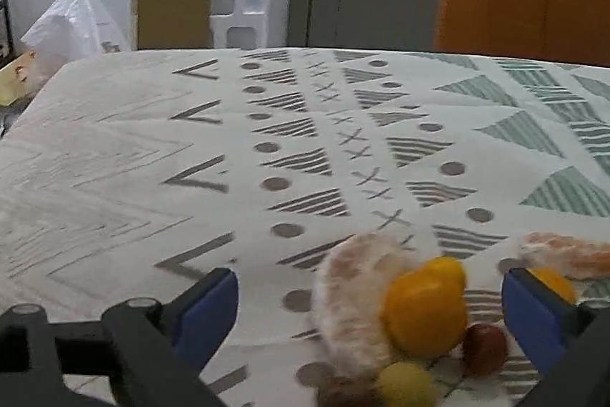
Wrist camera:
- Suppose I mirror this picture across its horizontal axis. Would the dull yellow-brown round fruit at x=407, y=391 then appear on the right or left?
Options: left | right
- right
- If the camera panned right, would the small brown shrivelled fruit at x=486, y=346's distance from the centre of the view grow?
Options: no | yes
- no
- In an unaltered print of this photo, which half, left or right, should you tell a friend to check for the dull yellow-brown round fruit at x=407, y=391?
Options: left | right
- right
